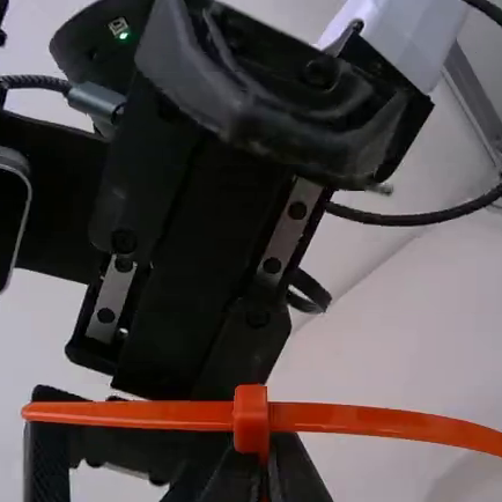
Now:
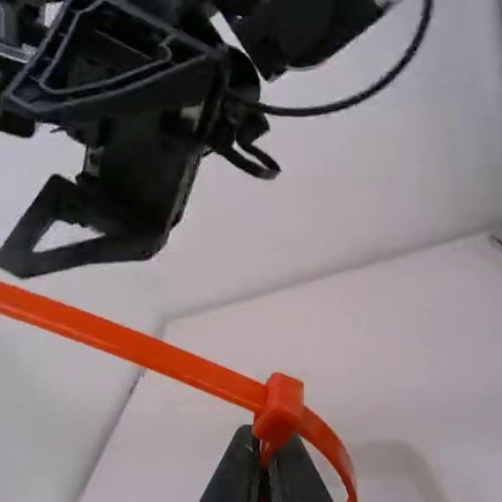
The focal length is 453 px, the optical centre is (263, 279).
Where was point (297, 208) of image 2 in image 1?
hidden
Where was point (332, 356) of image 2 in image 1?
[393, 374]
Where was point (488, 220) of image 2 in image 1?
[467, 186]
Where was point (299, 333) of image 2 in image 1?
[349, 362]
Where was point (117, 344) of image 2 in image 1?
moved
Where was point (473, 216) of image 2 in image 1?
[453, 189]
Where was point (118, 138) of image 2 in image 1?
moved
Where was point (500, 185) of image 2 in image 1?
[465, 153]
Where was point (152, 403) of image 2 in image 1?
hidden
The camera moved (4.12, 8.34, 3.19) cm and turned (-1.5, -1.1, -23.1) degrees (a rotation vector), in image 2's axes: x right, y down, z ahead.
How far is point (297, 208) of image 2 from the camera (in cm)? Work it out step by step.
Same point in image 1: hidden, so can't triangulate
Depth by eye ~ 87.0 cm
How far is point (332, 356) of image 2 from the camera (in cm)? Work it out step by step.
Same point in image 1: (393, 374)
Lens distortion: small
Without the rotation = (393, 374) rotated by (1.5, 1.1, 23.1) degrees = (356, 407)
Parallax in y = 407 - 356 = 51 px
Pixels from centre = 407 - 279 = 128 px
Depth = (focal length * move down - pixels from centre * move ahead) / parallax = (453 * 8.34 - 128 * 3.19) / 51 = (3778.02 - 408.32) / 51 = 3369.7 / 51 = 66.1 cm
